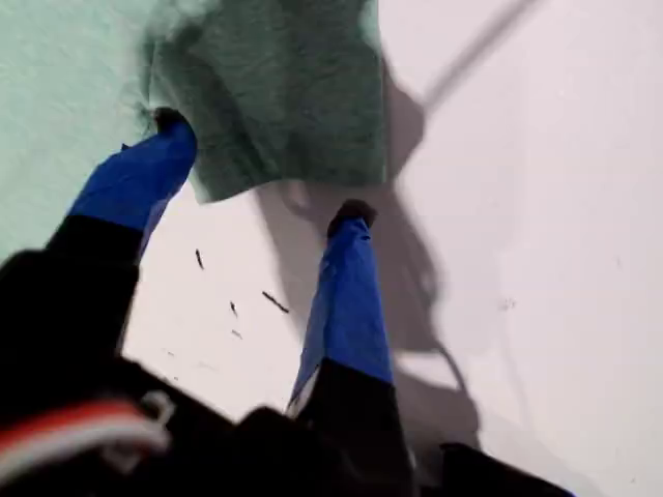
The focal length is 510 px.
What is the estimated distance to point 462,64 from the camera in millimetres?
136
